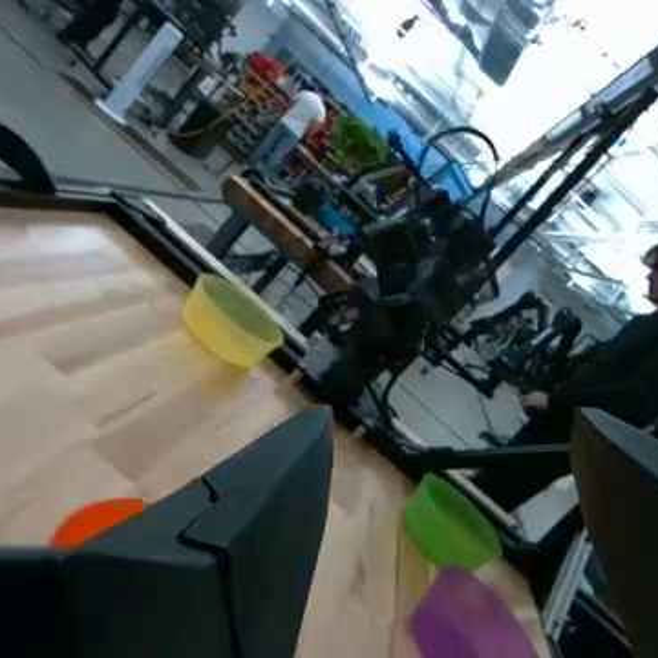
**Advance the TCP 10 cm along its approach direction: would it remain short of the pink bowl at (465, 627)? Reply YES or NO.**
YES

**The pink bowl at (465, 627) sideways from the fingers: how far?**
Right 0.033 m

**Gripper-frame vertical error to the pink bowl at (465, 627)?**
Down 0.325 m

